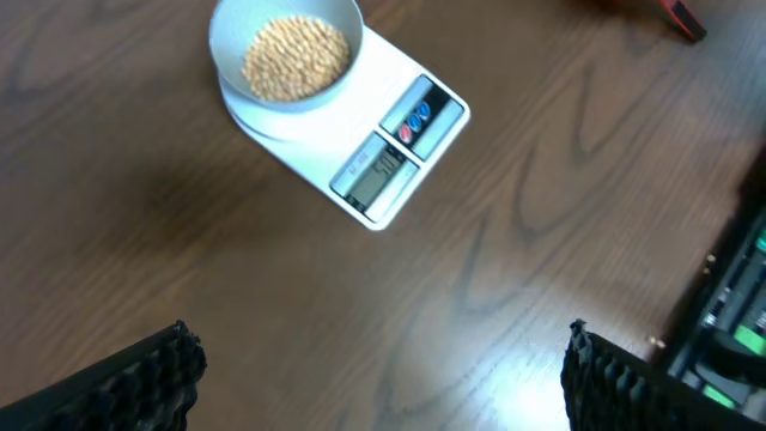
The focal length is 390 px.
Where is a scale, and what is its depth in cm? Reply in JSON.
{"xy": [363, 145], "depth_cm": 35.5}
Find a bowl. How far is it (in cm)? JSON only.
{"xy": [232, 29], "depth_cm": 31.9}
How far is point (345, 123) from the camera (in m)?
0.356
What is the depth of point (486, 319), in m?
0.355
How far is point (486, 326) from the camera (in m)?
0.354
